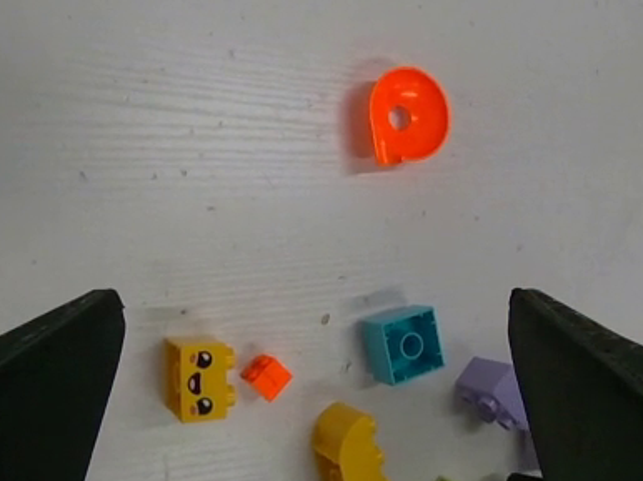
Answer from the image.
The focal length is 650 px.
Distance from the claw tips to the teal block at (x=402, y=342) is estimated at 19 centimeters.
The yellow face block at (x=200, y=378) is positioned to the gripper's left.
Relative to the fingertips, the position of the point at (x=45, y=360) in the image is lower.
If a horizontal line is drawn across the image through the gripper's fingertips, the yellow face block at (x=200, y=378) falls below it.
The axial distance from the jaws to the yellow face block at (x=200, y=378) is 4 centimeters.
